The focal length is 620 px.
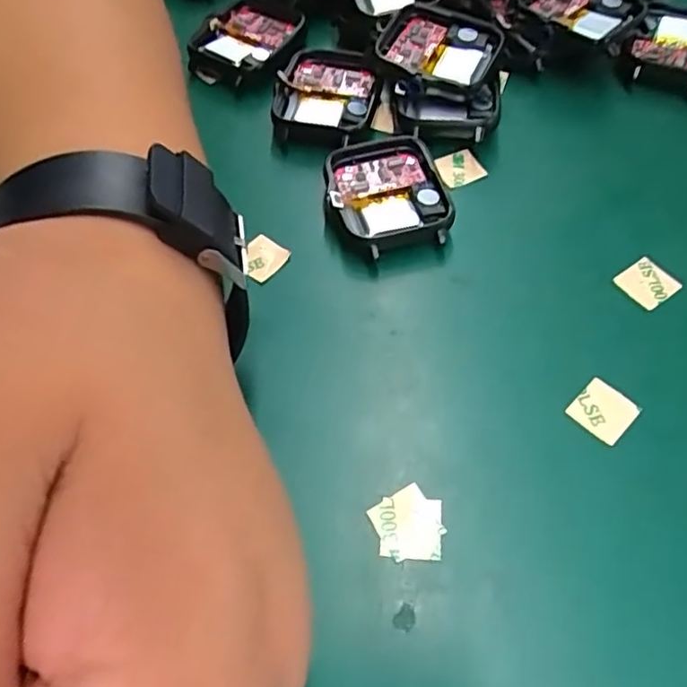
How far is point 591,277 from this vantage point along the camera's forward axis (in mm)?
199

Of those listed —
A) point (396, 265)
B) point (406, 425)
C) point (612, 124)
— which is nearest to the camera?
point (406, 425)

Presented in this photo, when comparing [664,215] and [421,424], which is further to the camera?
[664,215]

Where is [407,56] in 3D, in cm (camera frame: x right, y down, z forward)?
(2.4, -10.6, 23.0)

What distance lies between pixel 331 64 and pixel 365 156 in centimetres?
5.3

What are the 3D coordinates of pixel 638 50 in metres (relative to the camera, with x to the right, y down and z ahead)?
(0.115, -0.114, 0.240)

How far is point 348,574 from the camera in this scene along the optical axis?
0.505 feet

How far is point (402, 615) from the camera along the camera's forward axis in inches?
5.82

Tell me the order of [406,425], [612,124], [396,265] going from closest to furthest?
[406,425]
[396,265]
[612,124]

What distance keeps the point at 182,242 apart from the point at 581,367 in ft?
0.393

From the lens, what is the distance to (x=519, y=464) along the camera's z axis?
16.8cm

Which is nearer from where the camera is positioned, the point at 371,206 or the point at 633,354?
the point at 633,354

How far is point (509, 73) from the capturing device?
24.6 cm

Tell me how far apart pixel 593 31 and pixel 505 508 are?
0.184 meters

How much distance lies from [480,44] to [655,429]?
15.3 centimetres

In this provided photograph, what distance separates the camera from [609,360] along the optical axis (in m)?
0.182

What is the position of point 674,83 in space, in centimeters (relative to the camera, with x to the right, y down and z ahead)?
(12.6, -9.9, 23.4)

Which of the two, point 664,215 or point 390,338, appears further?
point 664,215

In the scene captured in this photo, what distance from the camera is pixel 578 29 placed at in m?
0.235

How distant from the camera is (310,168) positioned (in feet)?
0.759

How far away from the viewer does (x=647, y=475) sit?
165 mm

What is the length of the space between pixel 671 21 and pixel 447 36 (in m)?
0.096

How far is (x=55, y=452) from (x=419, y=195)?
156mm
